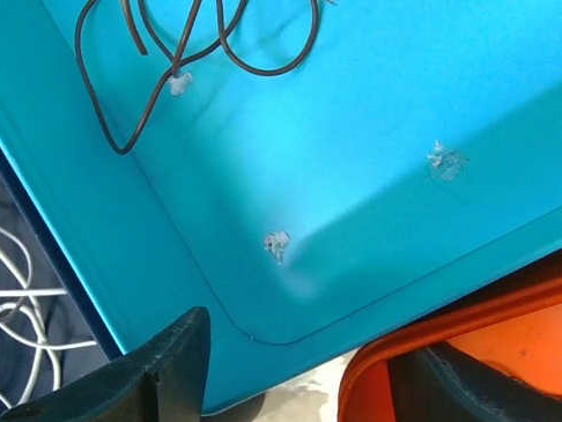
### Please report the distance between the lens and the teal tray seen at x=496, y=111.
14.0 cm.

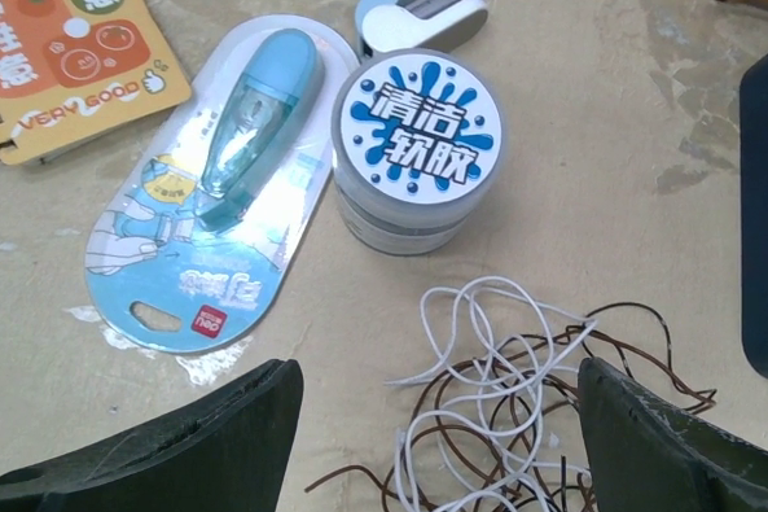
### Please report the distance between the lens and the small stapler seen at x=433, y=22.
25.6 cm.

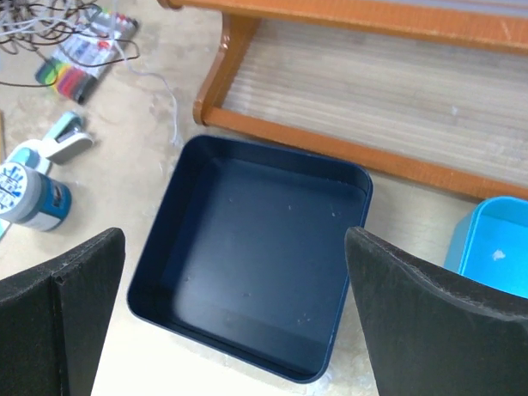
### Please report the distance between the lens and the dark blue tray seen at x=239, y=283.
37.0 cm.

